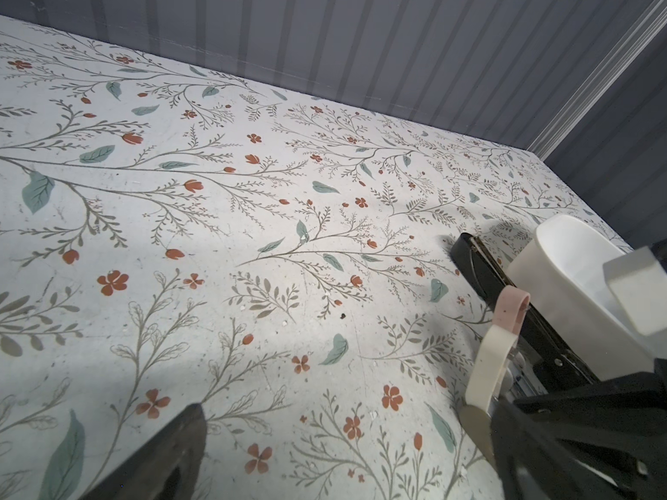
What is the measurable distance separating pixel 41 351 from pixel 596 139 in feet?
3.192

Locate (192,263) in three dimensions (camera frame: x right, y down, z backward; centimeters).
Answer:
(-10.2, 1.0, -21.8)

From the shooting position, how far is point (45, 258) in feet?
0.618

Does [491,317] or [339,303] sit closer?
[339,303]

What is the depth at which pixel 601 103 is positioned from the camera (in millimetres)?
653

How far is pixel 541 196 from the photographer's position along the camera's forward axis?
549mm

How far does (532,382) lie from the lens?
0.252 metres

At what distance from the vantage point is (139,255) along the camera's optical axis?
209 millimetres

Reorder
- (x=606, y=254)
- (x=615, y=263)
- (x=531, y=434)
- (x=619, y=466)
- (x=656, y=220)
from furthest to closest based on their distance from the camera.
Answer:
1. (x=656, y=220)
2. (x=606, y=254)
3. (x=619, y=466)
4. (x=615, y=263)
5. (x=531, y=434)

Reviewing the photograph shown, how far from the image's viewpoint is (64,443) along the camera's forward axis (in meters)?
0.140

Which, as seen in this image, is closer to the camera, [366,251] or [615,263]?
[615,263]

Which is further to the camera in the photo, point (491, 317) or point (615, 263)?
point (491, 317)

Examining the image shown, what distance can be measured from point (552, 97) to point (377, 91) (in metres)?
0.453

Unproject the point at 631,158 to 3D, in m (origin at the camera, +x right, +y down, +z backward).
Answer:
(0.654, -0.187, -0.603)

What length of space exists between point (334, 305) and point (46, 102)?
30.5cm

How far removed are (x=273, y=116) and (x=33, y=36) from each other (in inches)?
9.79

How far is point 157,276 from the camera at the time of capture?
0.669 ft

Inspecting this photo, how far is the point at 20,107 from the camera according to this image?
0.257m

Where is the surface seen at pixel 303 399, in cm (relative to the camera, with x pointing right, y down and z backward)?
(-1.8, 8.8, -18.4)

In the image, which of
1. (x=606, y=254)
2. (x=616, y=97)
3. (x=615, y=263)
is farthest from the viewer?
(x=616, y=97)

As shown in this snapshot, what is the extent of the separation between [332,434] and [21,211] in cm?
24.3

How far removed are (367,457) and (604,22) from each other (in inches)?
33.30

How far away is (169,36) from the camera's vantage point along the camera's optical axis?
0.414 metres
